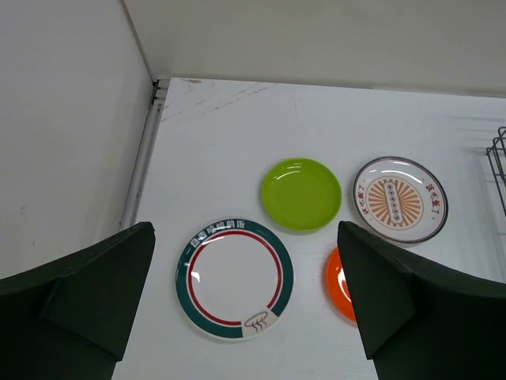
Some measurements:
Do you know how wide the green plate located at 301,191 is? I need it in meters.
0.151 meters.
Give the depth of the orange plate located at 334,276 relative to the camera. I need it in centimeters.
52.4 centimeters.
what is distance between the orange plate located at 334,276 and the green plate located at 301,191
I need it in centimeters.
16.8 centimeters.
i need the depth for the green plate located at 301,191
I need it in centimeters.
59.6 centimeters.
